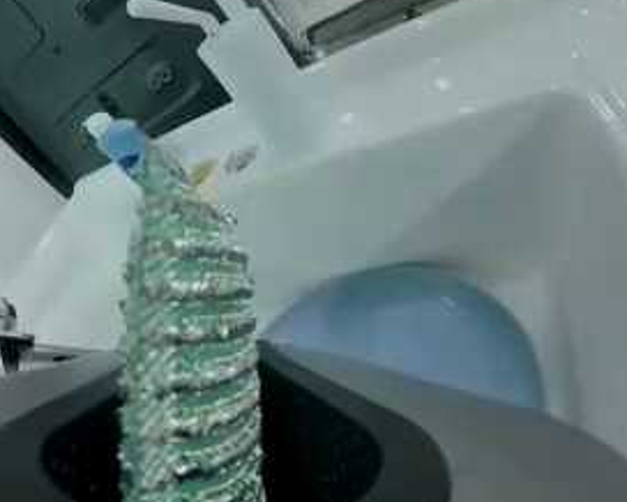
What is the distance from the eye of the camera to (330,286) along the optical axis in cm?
34.9

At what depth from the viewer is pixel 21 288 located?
0.378 meters

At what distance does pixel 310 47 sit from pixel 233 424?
0.762 m

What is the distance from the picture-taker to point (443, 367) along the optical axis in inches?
10.90

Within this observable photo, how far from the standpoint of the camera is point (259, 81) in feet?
0.723

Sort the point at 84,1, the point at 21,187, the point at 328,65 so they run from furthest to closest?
the point at 21,187
the point at 84,1
the point at 328,65

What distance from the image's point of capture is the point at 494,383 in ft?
0.817

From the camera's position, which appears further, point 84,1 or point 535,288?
point 84,1

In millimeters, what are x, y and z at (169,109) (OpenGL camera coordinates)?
(-249, 248, -539)

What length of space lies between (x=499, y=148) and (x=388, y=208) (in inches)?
3.60

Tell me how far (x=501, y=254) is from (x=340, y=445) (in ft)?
0.821

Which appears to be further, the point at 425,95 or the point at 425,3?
the point at 425,3

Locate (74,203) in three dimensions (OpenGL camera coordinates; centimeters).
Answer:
(-37.2, 6.3, -45.9)

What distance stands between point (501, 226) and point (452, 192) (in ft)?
0.168

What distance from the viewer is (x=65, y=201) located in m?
0.638

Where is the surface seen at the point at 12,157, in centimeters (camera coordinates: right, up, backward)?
(-61.4, 17.1, -52.3)

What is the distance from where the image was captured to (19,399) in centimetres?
5.8

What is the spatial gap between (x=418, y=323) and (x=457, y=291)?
4.4cm

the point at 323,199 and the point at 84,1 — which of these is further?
the point at 84,1

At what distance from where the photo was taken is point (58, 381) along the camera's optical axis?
0.068 meters

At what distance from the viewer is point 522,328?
0.235 m

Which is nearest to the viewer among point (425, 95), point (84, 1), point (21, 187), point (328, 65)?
point (425, 95)

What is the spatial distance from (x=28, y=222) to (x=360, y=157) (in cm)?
69.7
